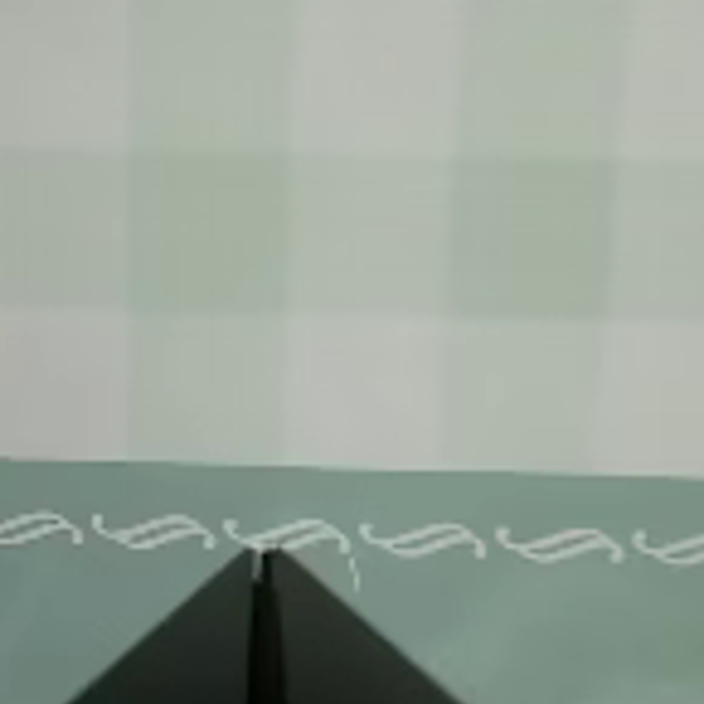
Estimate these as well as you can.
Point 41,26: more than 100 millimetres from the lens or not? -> yes
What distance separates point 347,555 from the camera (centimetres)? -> 30.3 centimetres
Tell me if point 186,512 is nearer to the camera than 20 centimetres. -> no
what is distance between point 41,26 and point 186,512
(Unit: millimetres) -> 132 millimetres
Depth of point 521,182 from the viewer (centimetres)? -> 28.6 centimetres
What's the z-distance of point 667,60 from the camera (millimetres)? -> 281 millimetres
